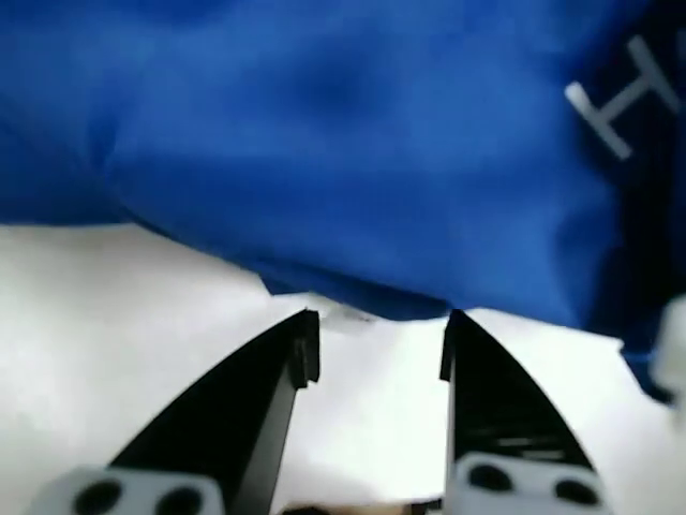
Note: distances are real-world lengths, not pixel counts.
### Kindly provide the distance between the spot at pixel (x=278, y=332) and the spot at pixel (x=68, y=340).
69 mm.

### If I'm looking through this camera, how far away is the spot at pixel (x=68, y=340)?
145 mm.

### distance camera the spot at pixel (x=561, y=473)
77 mm.

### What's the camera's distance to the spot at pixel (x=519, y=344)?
146 mm.

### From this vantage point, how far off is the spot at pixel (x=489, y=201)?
119 mm.

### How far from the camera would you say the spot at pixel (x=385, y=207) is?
121 mm.

